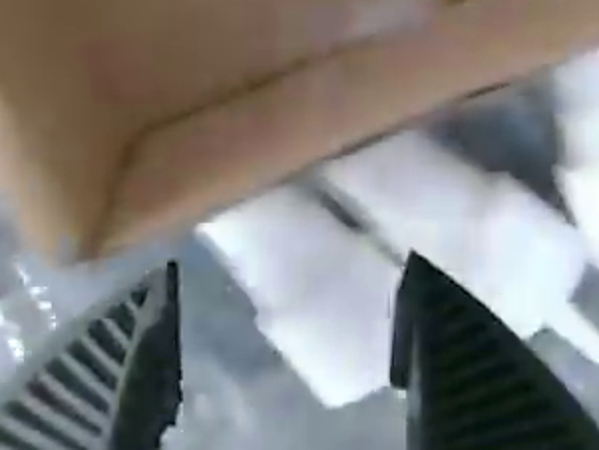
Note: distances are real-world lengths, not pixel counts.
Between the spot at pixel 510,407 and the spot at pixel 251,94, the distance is 7 centimetres.
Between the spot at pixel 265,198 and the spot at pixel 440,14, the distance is 4 centimetres.
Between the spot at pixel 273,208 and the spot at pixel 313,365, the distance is 3 centimetres.
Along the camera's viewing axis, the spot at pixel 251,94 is 14 centimetres out.
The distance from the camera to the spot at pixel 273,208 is 14 centimetres.
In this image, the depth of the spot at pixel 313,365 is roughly 15 centimetres.
